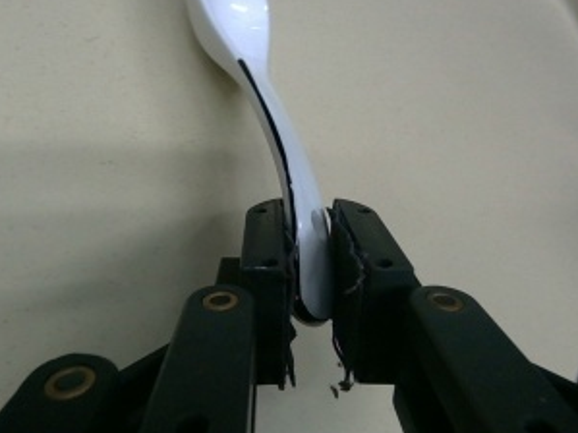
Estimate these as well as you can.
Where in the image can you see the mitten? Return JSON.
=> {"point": null}
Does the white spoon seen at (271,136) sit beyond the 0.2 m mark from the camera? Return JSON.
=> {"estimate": false}
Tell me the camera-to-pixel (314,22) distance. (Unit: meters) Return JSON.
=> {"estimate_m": 0.176}
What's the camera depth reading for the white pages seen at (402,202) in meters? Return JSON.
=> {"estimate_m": null}
